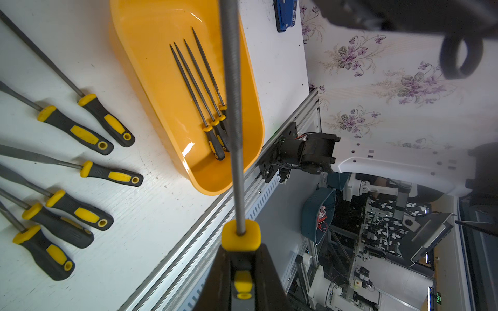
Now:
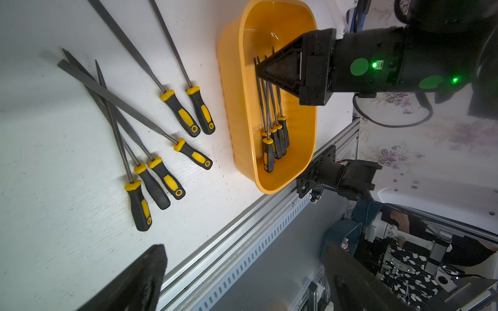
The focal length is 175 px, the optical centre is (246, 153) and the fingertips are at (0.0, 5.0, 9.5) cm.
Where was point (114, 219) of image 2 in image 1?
[16, 278]
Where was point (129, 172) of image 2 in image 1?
[14, 220]
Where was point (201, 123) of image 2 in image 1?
[113, 136]
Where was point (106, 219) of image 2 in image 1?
[3, 281]
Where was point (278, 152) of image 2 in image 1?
[227, 145]
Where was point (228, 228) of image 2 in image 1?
[186, 238]
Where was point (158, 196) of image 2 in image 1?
[71, 236]
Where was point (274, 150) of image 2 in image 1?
[222, 144]
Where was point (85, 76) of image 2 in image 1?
out of view
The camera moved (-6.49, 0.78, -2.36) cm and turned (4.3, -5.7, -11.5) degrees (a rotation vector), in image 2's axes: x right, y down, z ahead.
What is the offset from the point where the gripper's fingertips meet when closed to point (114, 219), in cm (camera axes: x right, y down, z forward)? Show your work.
In image 1: (16, 278)
Lens distortion: small
Without the rotation = (16, 278) rotated by (-4.3, 5.7, 11.5) degrees = (31, 238)
Shift in x = 31 − 114 = -83 px
Pixels from centre = 31 − 246 = -215 px
Depth = (focal length × move right − pixels from centre × move ahead) ÷ shift = (175 × (-6.49) − (-215) × (-2.36)) ÷ (-83) = (-1135.75 − 507.4) ÷ (-83) = -1643.15 ÷ (-83) = 19.8 cm
Right of the camera ≈ -14.9 cm
Down from the camera ≈ 7.1 cm
From the fingertips = (right, down, depth) − fingertips = (-14.9, 7.1, 19.8) − (0.0, 5.0, 9.5) = (-14.9, 2.1, 10.3) cm
Between the fingers? no
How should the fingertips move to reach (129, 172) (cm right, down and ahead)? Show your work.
In image 1: (14, 220)
Lens distortion: small
Without the rotation = (14, 220) rotated by (-4.3, 5.7, 11.5) degrees = (44, 185)
Shift in x = 44 − 129 = -85 px
Pixels from centre = 44 − 246 = -202 px
Depth = (focal length × move right − pixels from centre × move ahead) ÷ shift = (175 × (-6.49) − (-202) × (-2.36)) ÷ (-85) = (-1135.75 − 476.72) ÷ (-85) = -1612.47 ÷ (-85) = 19.0 cm
Right of the camera = (x − centre x) × depth ÷ focal length = (129 − 246) × 19.0 ÷ 175 = -12.7 cm
Down from the camera = (y − centre y) × depth ÷ focal length = (172 − 153) × 19.0 ÷ 175 = 2.1 cm
From the fingertips = (right, down, depth) − fingertips = (-12.7, 2.1, 19.0) − (0.0, 5.0, 9.5) = (-12.7, -2.9, 9.5) cm
Between the fingers? no
